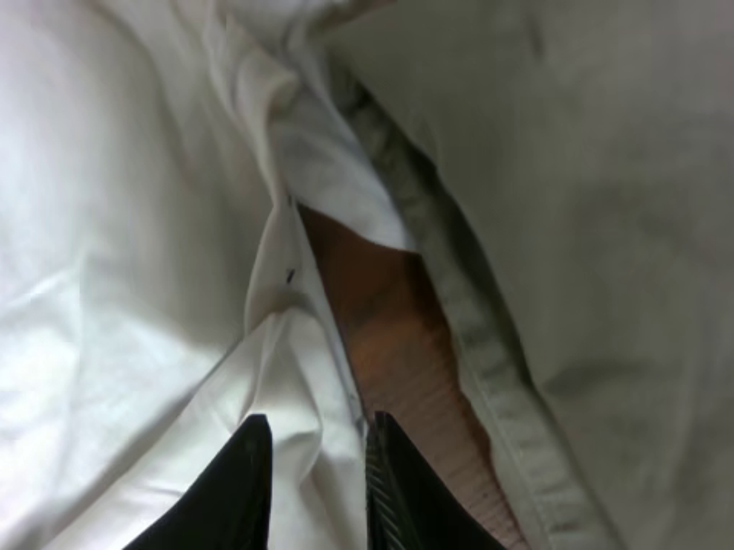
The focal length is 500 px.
The picture puts the surface at [19, 463] at a depth of 14.9 centimeters.
The scene depth at the surface at [16, 136] is 15.1 centimeters.
Measured from the camera, the surface at [34, 49] is 15.1 centimeters away.
Comparing the surface at [250, 462] with the surface at [251, 103], the nearer to the camera is the surface at [250, 462].
How much farther the surface at [20, 226] is than the surface at [685, 49] from the camera: 4.0 centimeters.
